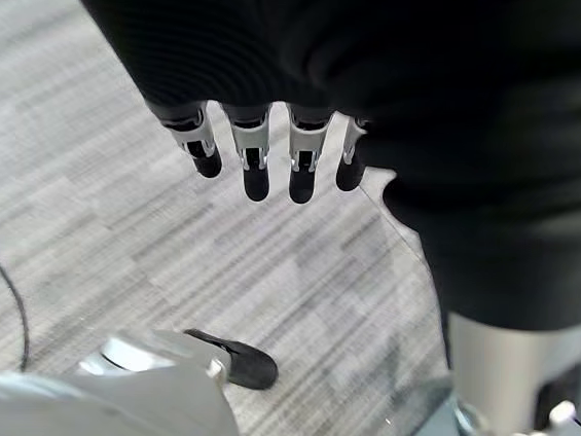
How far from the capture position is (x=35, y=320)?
1.537ft

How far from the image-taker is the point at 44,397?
0.172m

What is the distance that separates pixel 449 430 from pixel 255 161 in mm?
552

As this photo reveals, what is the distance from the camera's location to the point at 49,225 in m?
0.506

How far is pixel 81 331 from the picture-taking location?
18.83 inches

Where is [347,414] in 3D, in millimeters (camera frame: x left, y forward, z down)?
(-97, 534, 339)

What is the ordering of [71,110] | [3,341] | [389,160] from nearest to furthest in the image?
[389,160], [3,341], [71,110]

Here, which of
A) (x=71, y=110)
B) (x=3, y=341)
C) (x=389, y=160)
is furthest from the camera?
(x=71, y=110)

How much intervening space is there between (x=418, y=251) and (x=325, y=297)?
21.2cm

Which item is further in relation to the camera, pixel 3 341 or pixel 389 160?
pixel 3 341

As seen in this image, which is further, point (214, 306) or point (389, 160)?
point (214, 306)

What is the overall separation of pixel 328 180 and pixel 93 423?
0.526m

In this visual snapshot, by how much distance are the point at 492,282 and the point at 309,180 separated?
0.418ft

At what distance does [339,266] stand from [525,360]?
1.743ft

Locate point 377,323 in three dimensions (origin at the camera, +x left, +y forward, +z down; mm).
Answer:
(-161, 585, 195)

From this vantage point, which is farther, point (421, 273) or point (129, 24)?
point (421, 273)

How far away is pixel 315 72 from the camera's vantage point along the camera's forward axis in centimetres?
6.3

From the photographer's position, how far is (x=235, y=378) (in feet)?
1.615

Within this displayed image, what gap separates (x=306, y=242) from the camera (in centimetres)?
59.1

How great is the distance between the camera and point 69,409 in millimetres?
176

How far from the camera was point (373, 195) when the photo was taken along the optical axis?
645 mm

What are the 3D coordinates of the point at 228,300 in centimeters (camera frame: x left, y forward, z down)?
(10.5, 53.5, 14.1)

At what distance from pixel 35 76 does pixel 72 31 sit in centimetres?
10.3
